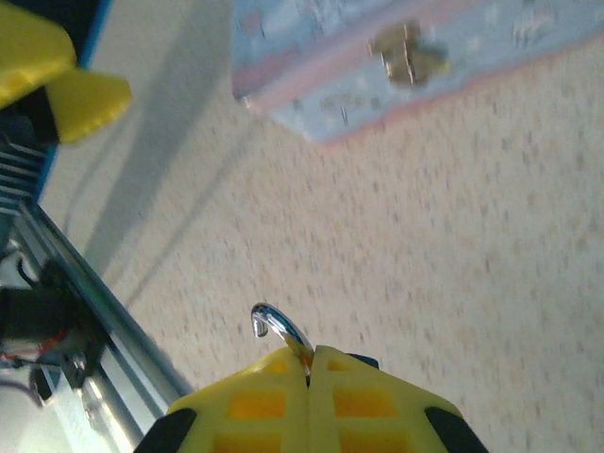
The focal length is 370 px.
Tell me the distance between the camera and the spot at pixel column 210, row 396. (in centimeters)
Approx. 6.8 centimeters.

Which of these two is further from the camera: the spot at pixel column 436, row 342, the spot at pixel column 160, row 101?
The spot at pixel column 160, row 101.

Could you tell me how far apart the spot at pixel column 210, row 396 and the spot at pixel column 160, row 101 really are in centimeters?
Approx. 39.9 centimeters.

